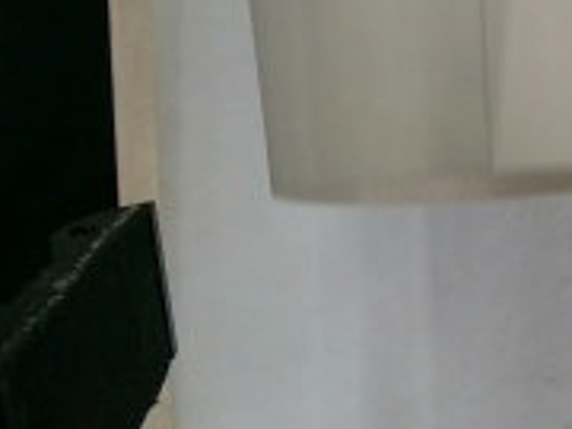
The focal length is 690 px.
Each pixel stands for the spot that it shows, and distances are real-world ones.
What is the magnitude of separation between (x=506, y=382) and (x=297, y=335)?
67 mm

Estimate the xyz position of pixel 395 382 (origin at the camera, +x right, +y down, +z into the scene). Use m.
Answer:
(0.034, 0.052, 0.208)

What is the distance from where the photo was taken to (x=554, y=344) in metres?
0.20

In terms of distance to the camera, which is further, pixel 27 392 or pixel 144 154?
pixel 144 154

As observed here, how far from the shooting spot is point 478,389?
204mm

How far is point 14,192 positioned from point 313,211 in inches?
8.53

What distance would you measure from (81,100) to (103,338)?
311 millimetres

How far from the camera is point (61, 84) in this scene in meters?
0.38

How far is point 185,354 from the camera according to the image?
0.710 ft

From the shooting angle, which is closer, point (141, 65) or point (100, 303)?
point (100, 303)

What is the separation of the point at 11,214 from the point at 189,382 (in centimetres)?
20.6

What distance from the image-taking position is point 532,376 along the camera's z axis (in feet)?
0.67

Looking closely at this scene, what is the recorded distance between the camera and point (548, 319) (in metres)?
0.20

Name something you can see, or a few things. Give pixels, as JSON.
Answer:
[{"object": "cup", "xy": [481, 39]}]

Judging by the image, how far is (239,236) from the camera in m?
0.22

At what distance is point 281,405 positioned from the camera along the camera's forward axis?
0.21 metres

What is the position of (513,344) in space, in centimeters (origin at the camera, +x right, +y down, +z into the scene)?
(7.1, 4.0, 20.5)

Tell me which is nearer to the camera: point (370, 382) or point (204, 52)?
point (370, 382)
